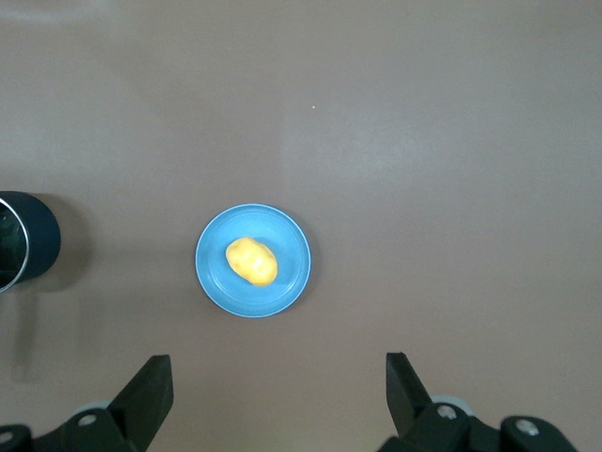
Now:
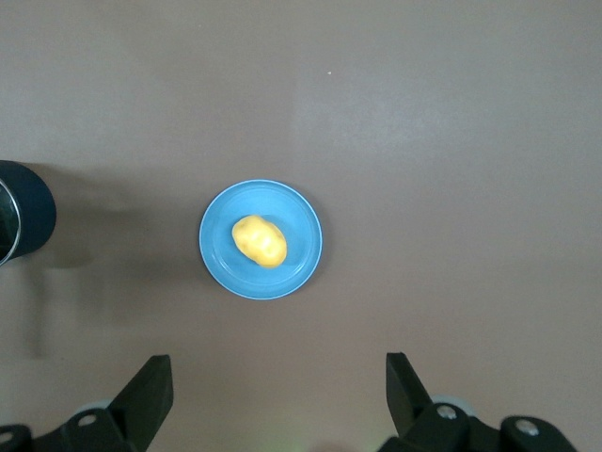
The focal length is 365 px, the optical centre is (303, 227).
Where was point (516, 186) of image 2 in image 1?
[489, 205]
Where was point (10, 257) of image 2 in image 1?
[16, 281]
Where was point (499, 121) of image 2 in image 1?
[468, 147]
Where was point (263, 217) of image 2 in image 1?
[255, 238]
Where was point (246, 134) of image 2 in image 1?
[239, 163]
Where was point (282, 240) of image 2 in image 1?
[273, 260]
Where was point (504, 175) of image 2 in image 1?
[477, 195]
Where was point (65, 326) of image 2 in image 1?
[65, 349]
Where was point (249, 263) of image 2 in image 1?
[243, 282]
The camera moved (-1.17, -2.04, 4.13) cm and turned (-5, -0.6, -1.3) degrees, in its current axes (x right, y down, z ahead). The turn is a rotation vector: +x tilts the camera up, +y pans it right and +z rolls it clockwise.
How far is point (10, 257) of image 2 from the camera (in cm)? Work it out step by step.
Match in image 1: (16, 281)
Lens distortion: small
Without the rotation = (16, 281) rotated by (5, 0.6, 1.3) degrees = (24, 242)
Parallax in y = 242 − 257 = -15 px
Pixels from centre = 242 − 227 = 15 px
Depth = (focal length × move down − pixels from centre × move ahead) / parallax = (365 × (-2.04) − 15 × 4.13) / (-15) = (-744.6 − 61.95) / (-15) = -806.55 / (-15) = 53.8 cm
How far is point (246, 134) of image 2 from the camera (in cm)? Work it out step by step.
Match in image 1: (239, 163)
Lens distortion: small
Without the rotation = (239, 163) rotated by (5, 0.6, 1.3) degrees = (244, 128)
Parallax in y = 128 − 134 = -6 px, too small to triangulate
Depth ≈ 57.1 cm
